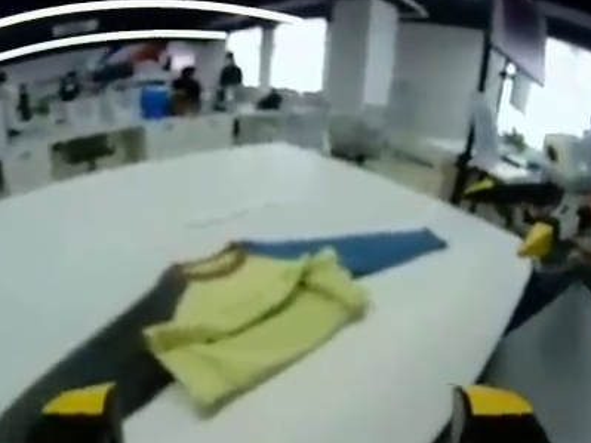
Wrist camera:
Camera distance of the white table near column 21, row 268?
~0.43 metres

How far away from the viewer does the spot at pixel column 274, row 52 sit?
~5.54 metres

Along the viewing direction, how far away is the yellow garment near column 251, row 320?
~0.39 metres

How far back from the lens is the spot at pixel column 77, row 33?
~4.17 metres

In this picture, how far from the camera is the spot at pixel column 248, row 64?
~5.76 metres

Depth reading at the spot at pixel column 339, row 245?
~0.62 metres

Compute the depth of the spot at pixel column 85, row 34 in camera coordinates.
~4.33 metres

